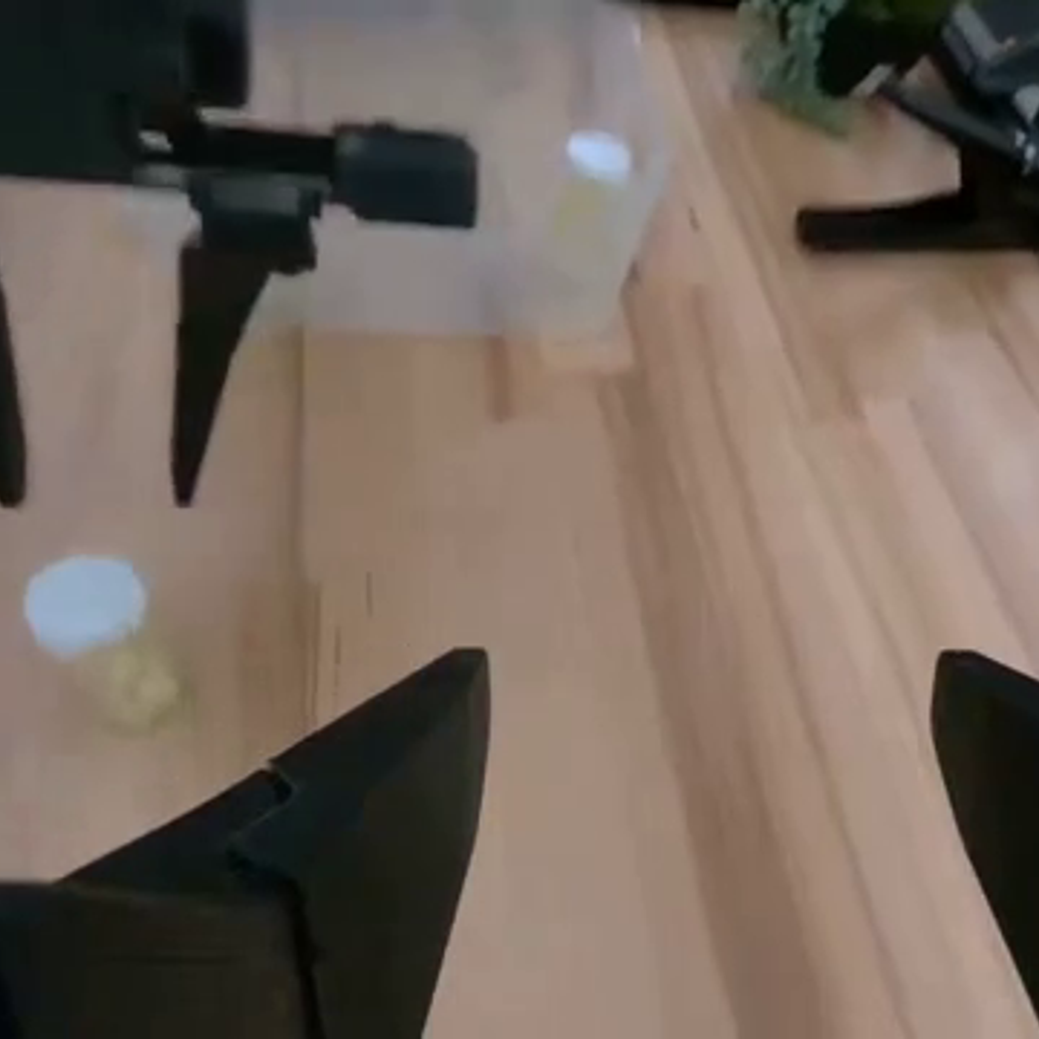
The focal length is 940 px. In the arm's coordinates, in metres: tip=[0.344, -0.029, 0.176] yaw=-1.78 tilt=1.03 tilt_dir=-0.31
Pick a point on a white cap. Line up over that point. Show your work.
White cap: at (85, 593)
Going straight down, the gripper lands at: (558, 1011)
Error right in the picture ≈ -0.130 m
Error up in the picture ≈ 0.079 m
Picture right, in the arm's axes = (cos(yaw), sin(yaw)) = (cos(-1.78), sin(-1.78)) = (-0.208, -0.978)
Picture up, in the arm's axes = (-sin(yaw), cos(yaw)) = (0.978, -0.208)
Move = error right · picture right + error up · picture up = -0.130 · (-0.208, -0.978) + 0.079 · (0.978, -0.208) = (0.104, 0.111) m
Goal = tip + move = (0.344, -0.029) + (0.104, 0.111) = (0.448, 0.082) m
Distance to move = √(0.104² + 0.111²) = 0.152 m
Already lined up (within 0.02 m)? 0.152 ≥ 0.02, so no
